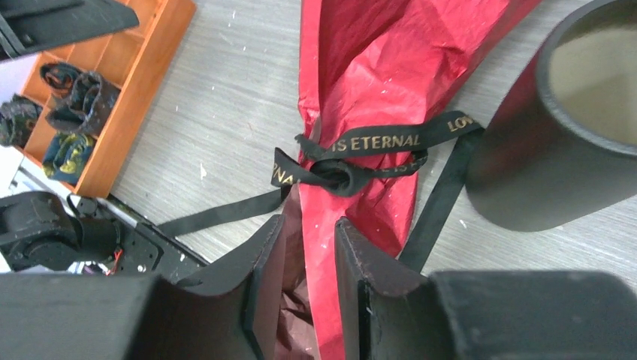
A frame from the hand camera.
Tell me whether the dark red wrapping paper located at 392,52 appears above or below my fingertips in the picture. Above.
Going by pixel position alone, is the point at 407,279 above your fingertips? No.
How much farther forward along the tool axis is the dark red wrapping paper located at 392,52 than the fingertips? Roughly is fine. 17 centimeters.
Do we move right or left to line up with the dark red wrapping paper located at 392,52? Right.
